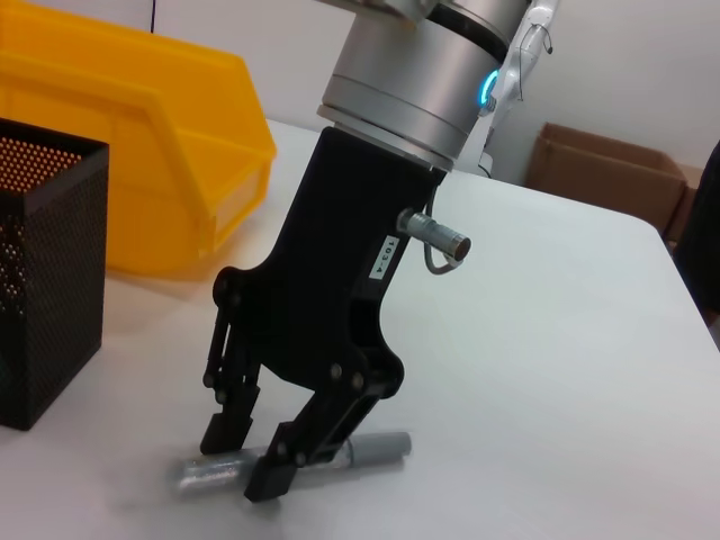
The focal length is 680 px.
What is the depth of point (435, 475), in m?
0.321
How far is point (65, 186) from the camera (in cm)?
27.1
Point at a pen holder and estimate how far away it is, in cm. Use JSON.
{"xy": [51, 293], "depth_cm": 28.2}
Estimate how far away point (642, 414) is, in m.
0.404
